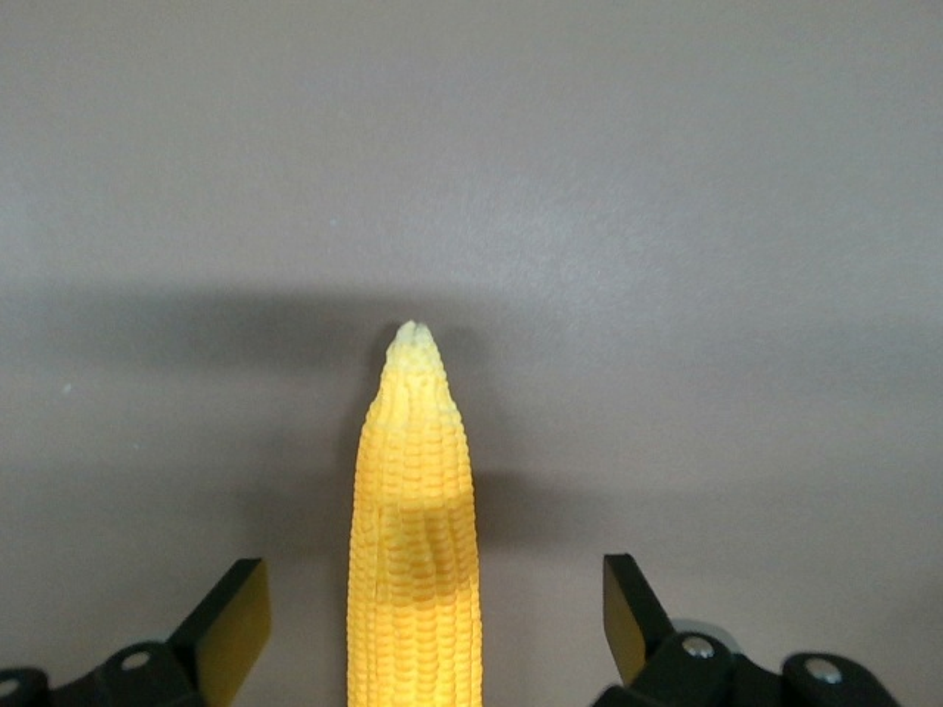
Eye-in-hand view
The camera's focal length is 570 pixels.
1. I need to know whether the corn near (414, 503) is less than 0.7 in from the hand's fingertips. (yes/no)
no
